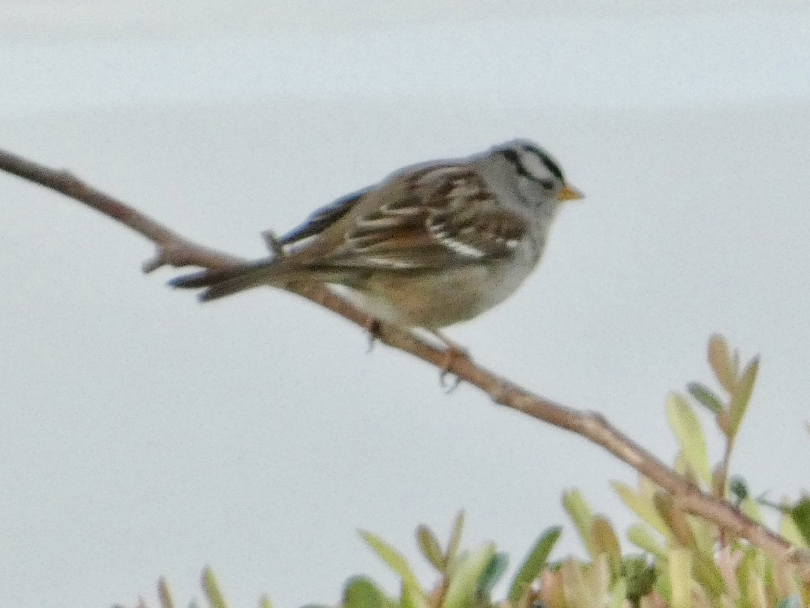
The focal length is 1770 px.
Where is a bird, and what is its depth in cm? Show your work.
Position in the image: (420, 239)
Edges: (173, 284), (582, 197)
Apparent span = √((582 - 173)² + (284 - 197)²) = 418 px
Physical span ≈ 15.0 cm
Depth = focal length × physical span / apparent span = 1770 × 15.0 / 418 = 63.5 cm
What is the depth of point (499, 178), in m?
0.724
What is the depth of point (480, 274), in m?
0.638
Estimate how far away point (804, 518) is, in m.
0.410
